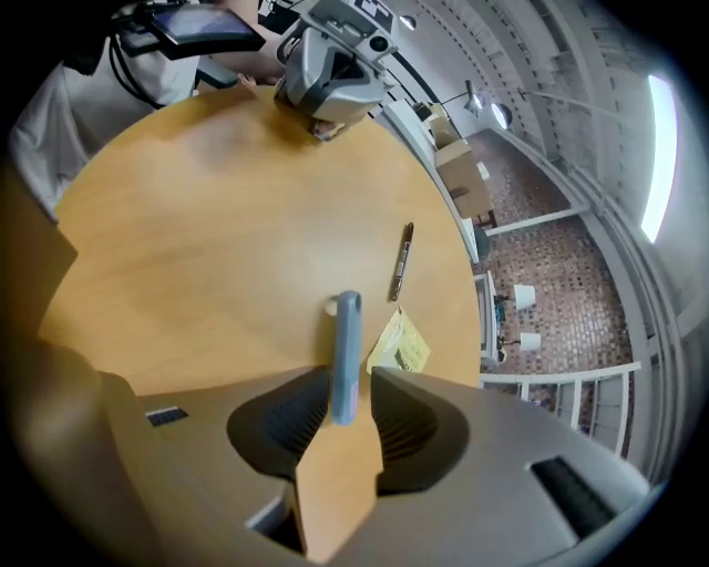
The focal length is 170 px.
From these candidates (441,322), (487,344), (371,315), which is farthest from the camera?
(487,344)

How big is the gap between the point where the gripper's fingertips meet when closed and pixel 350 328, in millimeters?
24

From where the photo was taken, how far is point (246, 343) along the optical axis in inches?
3.53

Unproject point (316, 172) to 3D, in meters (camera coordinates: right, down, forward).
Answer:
(-0.037, -0.111, 0.150)

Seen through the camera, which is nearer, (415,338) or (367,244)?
(367,244)

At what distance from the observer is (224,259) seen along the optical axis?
8.9 cm

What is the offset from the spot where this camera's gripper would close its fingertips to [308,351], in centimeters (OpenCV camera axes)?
(-2.6, -0.1, 1.0)

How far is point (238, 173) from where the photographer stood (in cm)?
9.8

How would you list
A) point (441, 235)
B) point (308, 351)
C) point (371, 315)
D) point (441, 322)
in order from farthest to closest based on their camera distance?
point (441, 235)
point (441, 322)
point (371, 315)
point (308, 351)

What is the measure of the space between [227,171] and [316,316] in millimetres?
130

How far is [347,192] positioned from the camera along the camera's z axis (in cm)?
17.4

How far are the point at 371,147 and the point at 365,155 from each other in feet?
0.142

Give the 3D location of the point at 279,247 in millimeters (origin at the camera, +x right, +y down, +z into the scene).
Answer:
(-54, -25, 116)

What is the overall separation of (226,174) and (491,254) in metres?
2.924

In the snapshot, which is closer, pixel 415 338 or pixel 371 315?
pixel 371 315

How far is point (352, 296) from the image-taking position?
0.411 feet

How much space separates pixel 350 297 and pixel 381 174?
220 mm

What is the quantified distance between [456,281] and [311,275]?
16.19 inches

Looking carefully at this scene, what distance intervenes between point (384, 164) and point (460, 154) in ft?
1.220

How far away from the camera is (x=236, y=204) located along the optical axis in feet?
0.316

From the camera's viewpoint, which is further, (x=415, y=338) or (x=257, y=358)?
(x=415, y=338)

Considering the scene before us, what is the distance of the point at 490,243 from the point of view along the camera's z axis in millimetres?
2126

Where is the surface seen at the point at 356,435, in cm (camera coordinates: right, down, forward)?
(0.3, 14.9, 12.7)

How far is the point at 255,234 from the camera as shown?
0.343 feet

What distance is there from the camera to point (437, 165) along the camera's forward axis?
1.525ft

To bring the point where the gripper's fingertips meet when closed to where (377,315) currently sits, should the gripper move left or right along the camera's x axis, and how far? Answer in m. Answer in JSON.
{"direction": "right", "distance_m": 0.033}

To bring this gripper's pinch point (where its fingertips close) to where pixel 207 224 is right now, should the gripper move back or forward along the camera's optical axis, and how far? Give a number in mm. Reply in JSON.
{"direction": "back", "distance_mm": 24}
